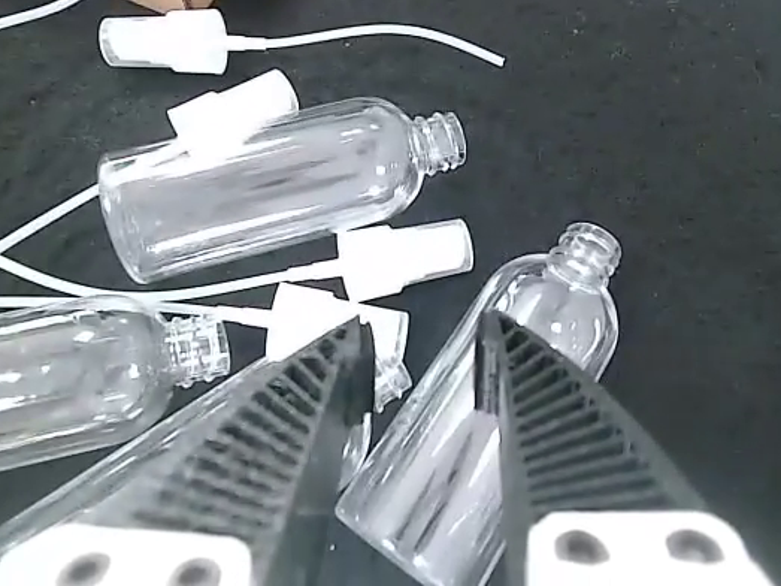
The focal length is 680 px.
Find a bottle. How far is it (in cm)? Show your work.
Pixel: (188, 205)
Edges: (106, 224), (464, 134)
Span in the image = √((464 − 106)² + (224 − 134)²) = 369 px
Real span ≈ 11.6 cm
Depth = focal length × real span ÷ span in the image = 680 × 11.6 ÷ 369 = 21.4 cm
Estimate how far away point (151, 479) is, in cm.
8.8
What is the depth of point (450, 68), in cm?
25.8
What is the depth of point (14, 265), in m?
0.221
